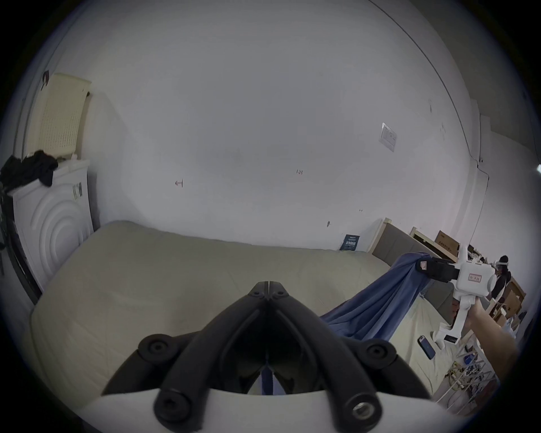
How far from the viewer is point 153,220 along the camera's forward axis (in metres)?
0.776

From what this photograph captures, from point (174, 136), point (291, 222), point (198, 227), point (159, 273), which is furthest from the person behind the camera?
point (291, 222)

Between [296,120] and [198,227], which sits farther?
[198,227]

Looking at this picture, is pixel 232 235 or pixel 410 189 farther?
pixel 410 189

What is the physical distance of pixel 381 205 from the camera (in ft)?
3.848

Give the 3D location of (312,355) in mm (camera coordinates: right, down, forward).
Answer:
(16, 54, 45)

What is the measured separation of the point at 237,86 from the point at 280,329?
3.039 feet

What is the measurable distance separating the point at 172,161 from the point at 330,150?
90.1 cm

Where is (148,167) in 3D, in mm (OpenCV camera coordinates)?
(-655, -269, 669)

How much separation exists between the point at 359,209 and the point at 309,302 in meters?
0.846

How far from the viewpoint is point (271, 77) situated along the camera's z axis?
63.6 cm

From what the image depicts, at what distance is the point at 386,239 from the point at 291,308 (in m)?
1.436

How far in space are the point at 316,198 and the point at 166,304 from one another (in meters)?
0.950

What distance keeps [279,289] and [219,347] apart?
0.057 meters

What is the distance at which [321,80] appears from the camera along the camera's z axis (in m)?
0.686

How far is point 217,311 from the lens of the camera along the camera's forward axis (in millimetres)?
445

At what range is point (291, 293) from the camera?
0.622 m

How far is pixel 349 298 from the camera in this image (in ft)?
2.128

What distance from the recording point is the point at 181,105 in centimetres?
59.4

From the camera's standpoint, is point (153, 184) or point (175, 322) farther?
point (153, 184)

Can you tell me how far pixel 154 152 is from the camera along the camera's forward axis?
65.1 cm

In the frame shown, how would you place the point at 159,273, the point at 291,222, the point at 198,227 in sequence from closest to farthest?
the point at 159,273 < the point at 198,227 < the point at 291,222

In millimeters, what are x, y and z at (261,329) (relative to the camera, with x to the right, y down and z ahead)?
(-6, 68, 82)
